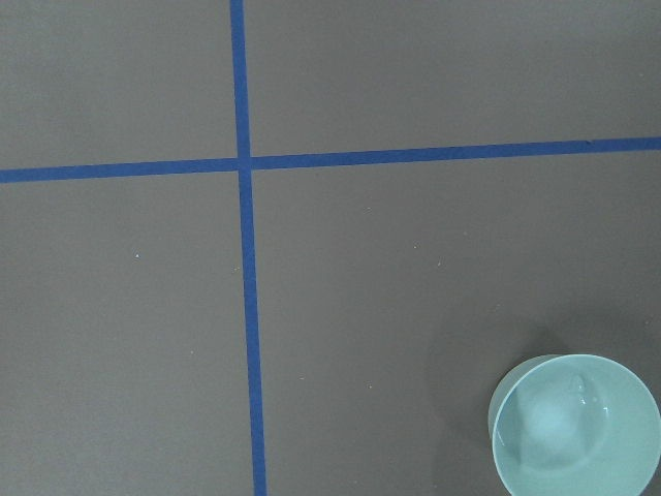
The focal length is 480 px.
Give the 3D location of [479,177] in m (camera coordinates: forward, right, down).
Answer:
(0.382, 0.119, -0.058)

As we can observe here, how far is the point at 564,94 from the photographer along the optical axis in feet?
1.25

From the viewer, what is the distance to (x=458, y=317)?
1.262 feet

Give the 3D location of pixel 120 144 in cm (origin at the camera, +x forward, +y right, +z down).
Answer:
(37.3, -16.3, -8.2)

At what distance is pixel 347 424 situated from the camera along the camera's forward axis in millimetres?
385

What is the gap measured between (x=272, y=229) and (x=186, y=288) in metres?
0.08

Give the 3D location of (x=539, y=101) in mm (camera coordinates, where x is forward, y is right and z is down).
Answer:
(381, 166, -118)

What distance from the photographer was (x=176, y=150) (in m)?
0.37

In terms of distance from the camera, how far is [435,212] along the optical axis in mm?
382

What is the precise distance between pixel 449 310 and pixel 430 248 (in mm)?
52

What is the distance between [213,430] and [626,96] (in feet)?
1.40

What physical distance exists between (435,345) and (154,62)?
12.34 inches

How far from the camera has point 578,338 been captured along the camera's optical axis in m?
0.39

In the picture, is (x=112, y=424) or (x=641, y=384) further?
(x=112, y=424)

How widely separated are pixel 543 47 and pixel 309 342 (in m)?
0.30

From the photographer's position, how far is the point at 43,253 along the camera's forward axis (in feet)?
1.23

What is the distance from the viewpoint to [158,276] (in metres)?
0.38

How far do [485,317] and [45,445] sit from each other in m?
0.36

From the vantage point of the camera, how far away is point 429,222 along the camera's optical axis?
38.2cm
